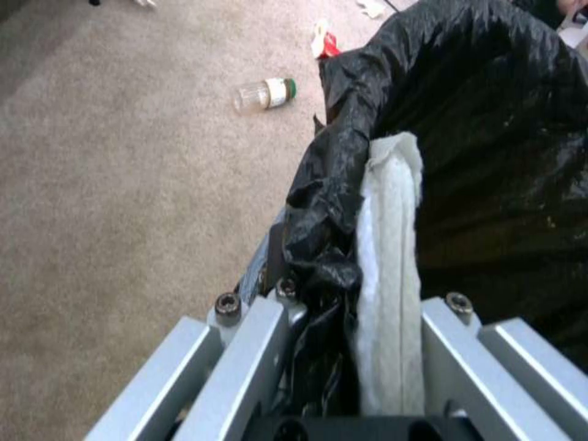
distance from camera to the small bottle located at x=264, y=94 ... 73.5 cm
the point at x=347, y=72 camera depth ... 12.8 cm
the point at x=432, y=95 camera depth ... 15.9 cm
